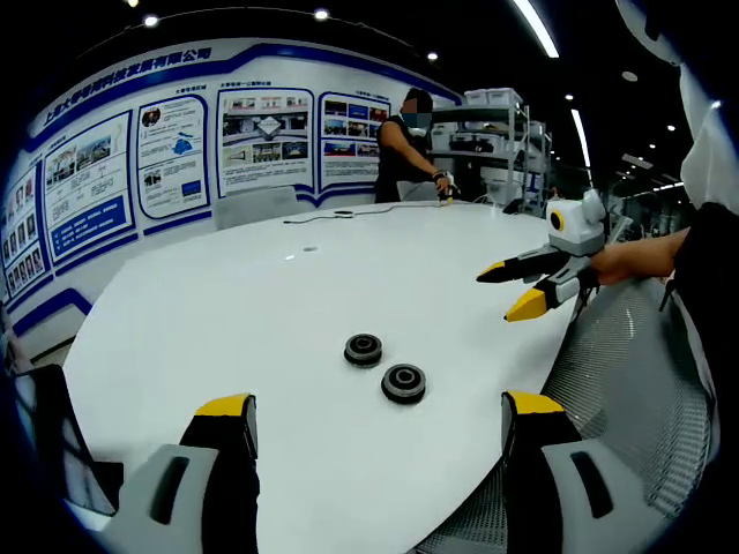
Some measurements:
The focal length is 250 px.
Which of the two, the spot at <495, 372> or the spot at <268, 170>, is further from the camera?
The spot at <268, 170>.
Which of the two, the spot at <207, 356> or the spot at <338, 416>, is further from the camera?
The spot at <207, 356>.
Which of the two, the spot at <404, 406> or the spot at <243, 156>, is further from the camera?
The spot at <243, 156>.
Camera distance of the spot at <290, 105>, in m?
~1.733 meters.
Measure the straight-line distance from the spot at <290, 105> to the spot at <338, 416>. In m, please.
~2.464 meters.
